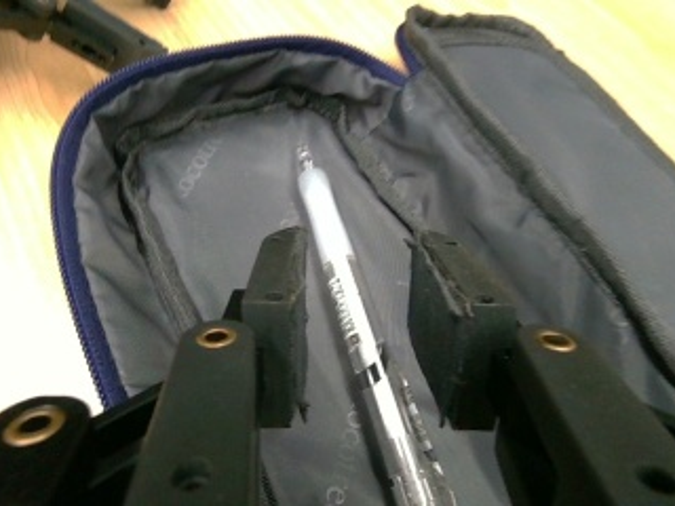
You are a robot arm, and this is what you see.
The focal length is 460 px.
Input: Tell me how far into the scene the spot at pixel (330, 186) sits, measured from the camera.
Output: 17.8 centimeters
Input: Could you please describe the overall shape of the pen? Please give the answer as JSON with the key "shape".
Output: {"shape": "long and thin, roughly cylindrical"}
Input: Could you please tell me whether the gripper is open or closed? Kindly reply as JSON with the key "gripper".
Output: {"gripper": "open"}
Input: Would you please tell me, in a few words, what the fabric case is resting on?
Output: A light wooden surface
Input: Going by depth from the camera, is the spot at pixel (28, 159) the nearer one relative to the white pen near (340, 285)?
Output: nope
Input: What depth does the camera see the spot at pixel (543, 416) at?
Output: 6.0 centimeters
